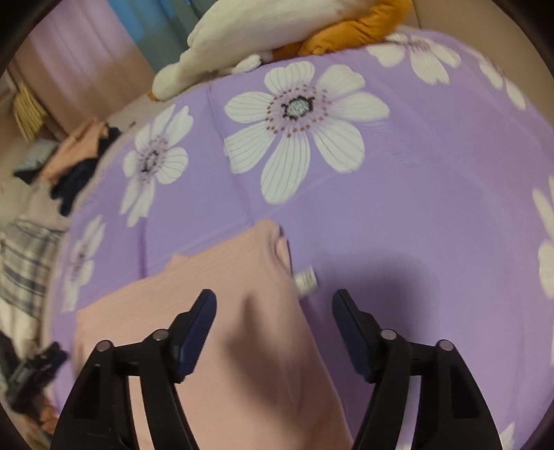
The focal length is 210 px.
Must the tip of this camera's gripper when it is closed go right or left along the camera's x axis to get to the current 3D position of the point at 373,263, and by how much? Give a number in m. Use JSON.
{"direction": "right", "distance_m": 0.074}

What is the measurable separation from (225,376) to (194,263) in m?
0.119

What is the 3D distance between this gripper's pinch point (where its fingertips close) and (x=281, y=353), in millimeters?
48

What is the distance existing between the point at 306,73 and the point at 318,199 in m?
0.242

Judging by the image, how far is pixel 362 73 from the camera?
238mm

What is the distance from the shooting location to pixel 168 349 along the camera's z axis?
68 millimetres

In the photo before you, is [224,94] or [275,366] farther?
[224,94]

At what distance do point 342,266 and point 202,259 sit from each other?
0.139 metres

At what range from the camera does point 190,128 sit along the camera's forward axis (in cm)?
31.5

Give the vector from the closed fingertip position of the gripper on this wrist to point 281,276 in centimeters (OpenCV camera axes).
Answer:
(0.3, -0.6, 4.0)

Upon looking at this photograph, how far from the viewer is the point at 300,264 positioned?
17.7cm

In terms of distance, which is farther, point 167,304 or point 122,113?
point 122,113

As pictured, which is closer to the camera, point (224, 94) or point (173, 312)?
point (173, 312)

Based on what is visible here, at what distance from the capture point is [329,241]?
0.573 feet

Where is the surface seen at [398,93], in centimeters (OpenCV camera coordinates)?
(17.1, -20.2, 21.2)

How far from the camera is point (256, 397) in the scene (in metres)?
0.127

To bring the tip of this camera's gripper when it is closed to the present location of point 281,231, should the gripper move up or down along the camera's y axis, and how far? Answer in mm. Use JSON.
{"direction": "up", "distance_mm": 43}

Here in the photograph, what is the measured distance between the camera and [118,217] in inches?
14.04

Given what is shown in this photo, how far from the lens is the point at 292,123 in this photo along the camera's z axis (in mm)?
243

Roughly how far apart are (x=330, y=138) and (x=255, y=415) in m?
0.273

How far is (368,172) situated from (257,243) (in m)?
0.126

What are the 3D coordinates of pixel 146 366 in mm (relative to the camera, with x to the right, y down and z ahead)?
(-46, 45, 54)

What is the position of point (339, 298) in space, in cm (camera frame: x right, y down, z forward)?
(3.2, 3.1, 10.3)

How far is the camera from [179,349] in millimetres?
68

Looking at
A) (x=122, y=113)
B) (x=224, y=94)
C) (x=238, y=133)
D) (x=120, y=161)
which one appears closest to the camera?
(x=238, y=133)

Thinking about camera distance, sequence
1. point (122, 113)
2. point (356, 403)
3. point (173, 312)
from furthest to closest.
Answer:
point (122, 113) > point (173, 312) > point (356, 403)

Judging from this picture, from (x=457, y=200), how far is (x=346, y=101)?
0.183m
